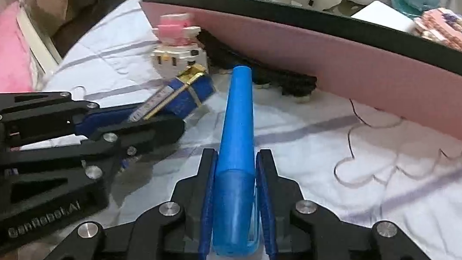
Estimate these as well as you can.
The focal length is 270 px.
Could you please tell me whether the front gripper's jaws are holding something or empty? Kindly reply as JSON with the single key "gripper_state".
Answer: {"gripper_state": "holding something"}
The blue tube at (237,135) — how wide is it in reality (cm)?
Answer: 1.5
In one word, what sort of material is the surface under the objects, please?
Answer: Fabric
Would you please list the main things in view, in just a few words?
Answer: Black robot grippers, blue tapered object, blue-and-gold item, small pink-and-white item, black bristly item, pink box side, patterned white cloth
